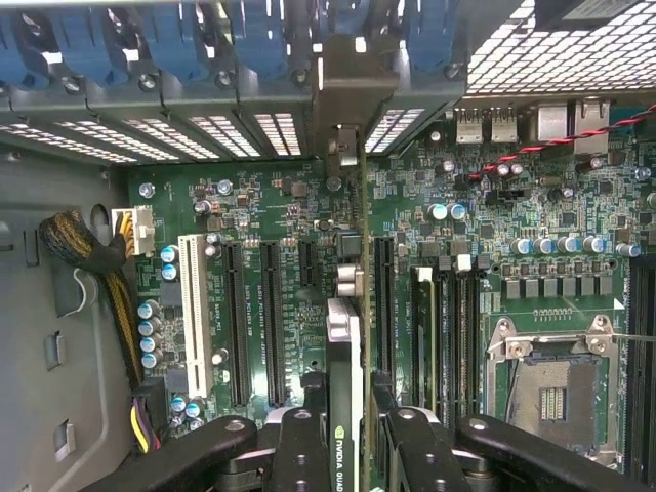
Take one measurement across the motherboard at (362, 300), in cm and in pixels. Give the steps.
Actual size ≈ 27.3 cm
Edges: (139, 300), (629, 300)
Size in the image = 629 - 139 = 490 px
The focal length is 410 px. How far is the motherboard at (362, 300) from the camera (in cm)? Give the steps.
Depth = focal length · actual size / size in the image = 410 · 27.3 / 490 = 22.8 cm
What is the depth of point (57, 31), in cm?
9.2
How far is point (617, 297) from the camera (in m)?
0.226
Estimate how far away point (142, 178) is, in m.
0.214
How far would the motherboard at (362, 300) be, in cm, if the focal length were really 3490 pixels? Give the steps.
Depth = focal length · actual size / size in the image = 3490 · 27.3 / 490 = 194.4 cm
